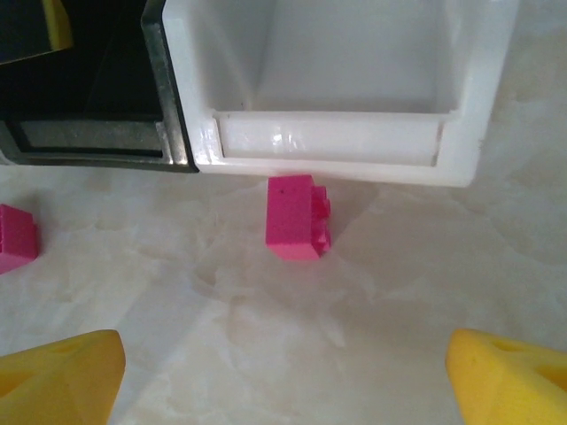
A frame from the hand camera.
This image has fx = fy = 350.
The along-axis distance from the fingertips to the pink brick at 299,217 works out to 6.0 cm.
In the eye-in-hand camera, the up/down gap between the gripper's aim and the pink brick at 299,217 is 1.0 cm up.
Lining my fingers up with the pink brick at 299,217 takes a sideways move of 0.6 cm right.
